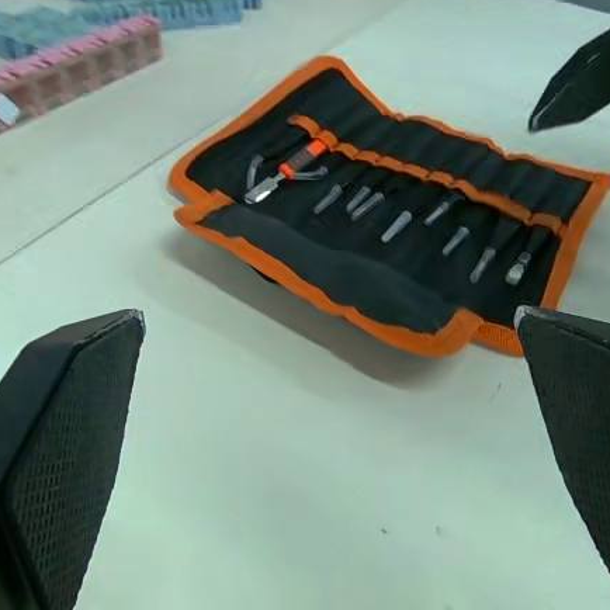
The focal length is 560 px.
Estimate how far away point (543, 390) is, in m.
0.10
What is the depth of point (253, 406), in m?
0.21
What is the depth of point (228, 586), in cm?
16.2
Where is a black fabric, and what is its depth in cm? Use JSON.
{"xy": [408, 262], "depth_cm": 26.7}
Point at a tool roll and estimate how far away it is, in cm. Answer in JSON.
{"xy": [418, 231], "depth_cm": 28.5}
